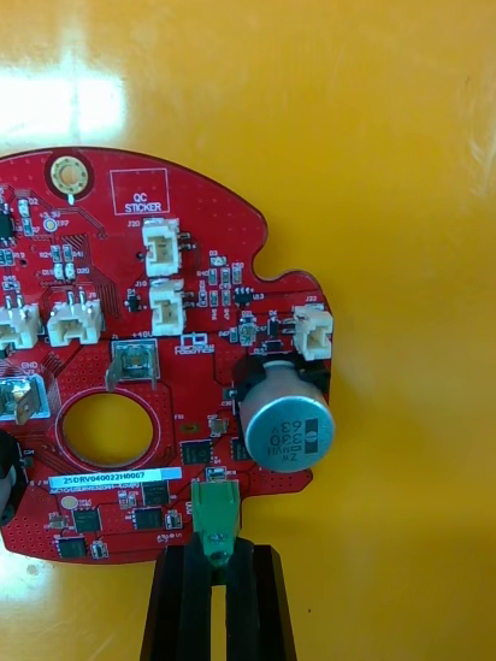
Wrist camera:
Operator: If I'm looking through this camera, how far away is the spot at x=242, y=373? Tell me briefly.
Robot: The camera sees the spot at x=242, y=373 at a depth of 9.2cm.
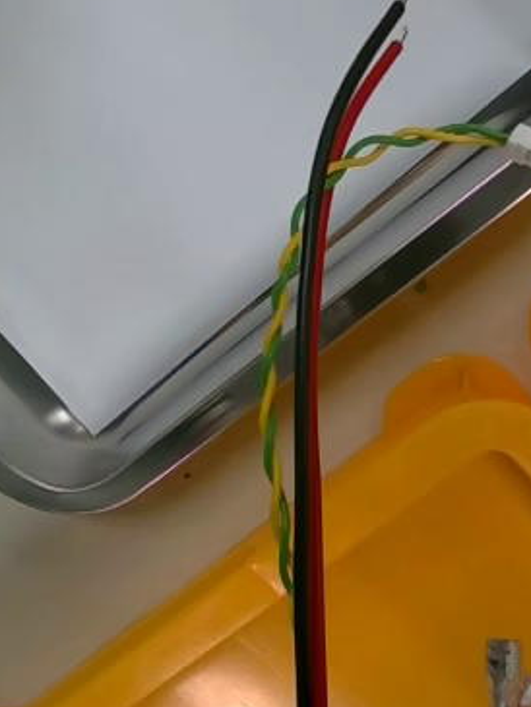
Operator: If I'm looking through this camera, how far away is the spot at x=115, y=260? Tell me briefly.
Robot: The camera sees the spot at x=115, y=260 at a depth of 26.3cm.
